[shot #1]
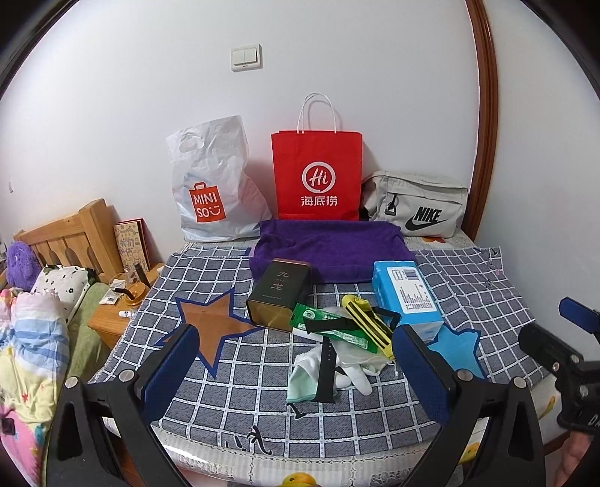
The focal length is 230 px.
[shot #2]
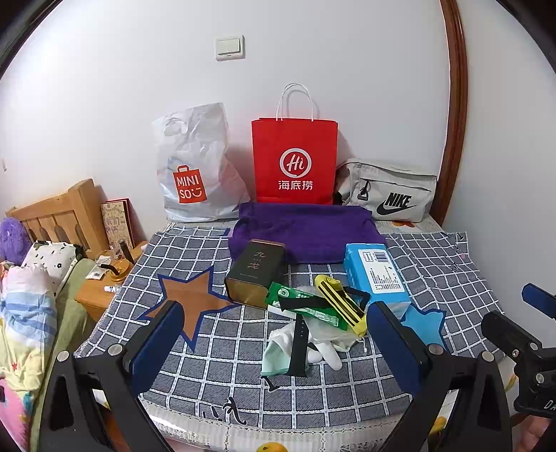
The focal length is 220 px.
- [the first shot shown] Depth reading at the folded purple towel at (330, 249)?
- 56.1 centimetres
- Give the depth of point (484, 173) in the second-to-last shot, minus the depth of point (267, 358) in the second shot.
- 32.2 centimetres
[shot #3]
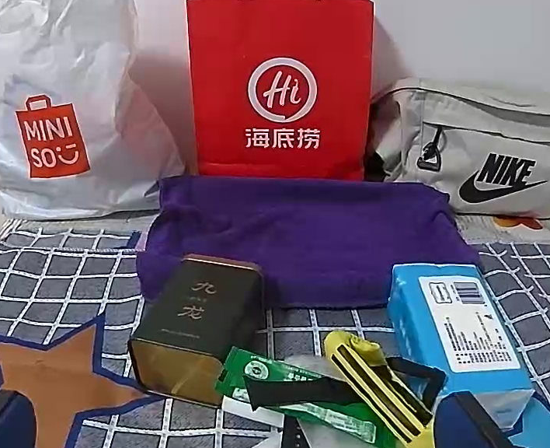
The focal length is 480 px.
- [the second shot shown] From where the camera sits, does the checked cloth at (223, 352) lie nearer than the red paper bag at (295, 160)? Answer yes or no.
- yes
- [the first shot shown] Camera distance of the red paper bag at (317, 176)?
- 56.1 centimetres
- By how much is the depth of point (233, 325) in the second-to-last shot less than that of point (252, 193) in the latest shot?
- 29.6 centimetres
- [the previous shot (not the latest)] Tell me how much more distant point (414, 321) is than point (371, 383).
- 8.1 centimetres
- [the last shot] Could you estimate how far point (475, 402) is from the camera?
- 9.8 centimetres
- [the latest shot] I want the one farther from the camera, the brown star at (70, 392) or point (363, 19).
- point (363, 19)
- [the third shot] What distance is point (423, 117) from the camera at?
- 62.1 centimetres
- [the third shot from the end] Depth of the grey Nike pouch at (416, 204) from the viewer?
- 56.9 centimetres
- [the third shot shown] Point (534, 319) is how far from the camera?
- 45.0 centimetres
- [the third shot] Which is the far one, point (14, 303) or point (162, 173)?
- point (162, 173)
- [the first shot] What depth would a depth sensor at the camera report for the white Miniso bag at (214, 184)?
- 48.8 centimetres
